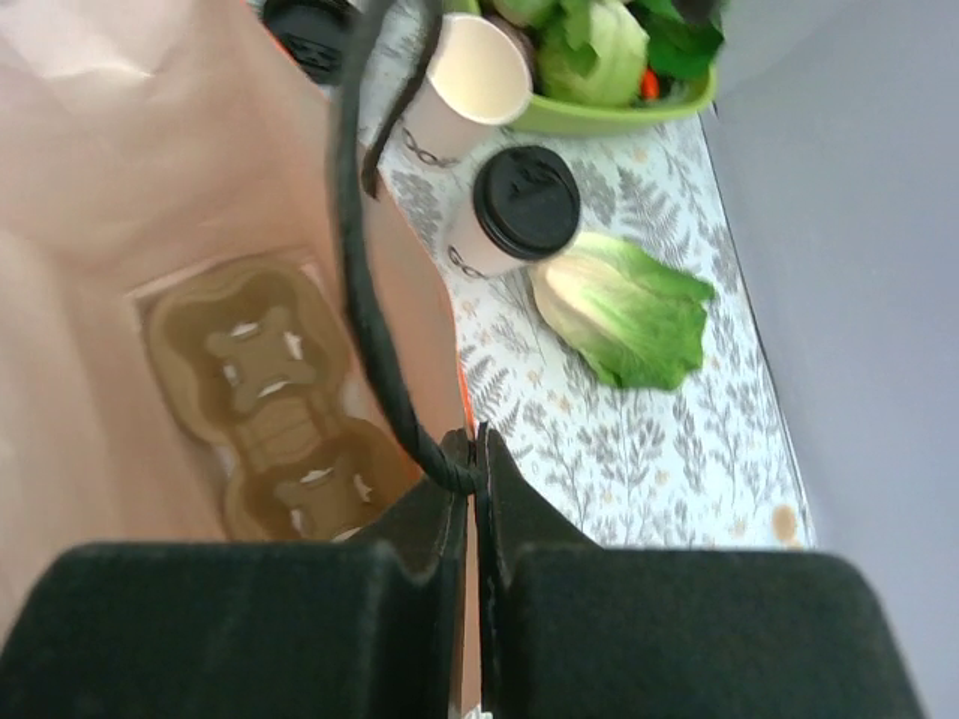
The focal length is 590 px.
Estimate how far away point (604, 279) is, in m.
0.495
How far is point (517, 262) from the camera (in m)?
0.449
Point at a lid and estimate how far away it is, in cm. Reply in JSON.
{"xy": [525, 190], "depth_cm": 43.6}
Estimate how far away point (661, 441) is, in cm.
59.4
